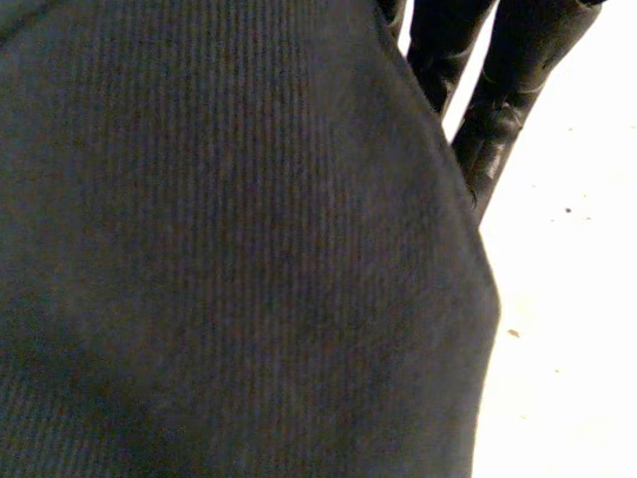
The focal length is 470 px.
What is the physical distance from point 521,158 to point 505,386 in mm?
243

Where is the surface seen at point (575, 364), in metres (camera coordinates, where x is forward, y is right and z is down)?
(0.461, 0.252, 0.123)

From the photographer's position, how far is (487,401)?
46.5cm

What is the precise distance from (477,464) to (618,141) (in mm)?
369

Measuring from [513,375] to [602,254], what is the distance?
0.155 meters

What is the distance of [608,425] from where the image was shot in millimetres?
445

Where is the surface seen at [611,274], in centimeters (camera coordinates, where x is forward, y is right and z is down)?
(47.5, 29.6, 3.6)

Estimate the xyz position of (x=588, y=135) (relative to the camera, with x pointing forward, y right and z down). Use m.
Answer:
(0.510, 0.293, -0.113)

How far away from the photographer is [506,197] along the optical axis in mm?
508

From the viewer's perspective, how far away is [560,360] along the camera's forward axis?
46.4 cm

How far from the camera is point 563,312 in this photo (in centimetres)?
47.3

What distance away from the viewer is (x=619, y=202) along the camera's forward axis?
0.490 meters

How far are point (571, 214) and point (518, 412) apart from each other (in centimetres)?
21.1

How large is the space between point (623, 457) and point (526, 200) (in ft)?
0.860

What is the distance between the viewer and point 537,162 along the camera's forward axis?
0.512m

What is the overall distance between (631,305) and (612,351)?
1.98 inches

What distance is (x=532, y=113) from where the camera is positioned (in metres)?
0.524

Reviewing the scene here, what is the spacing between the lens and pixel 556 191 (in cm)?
50.2
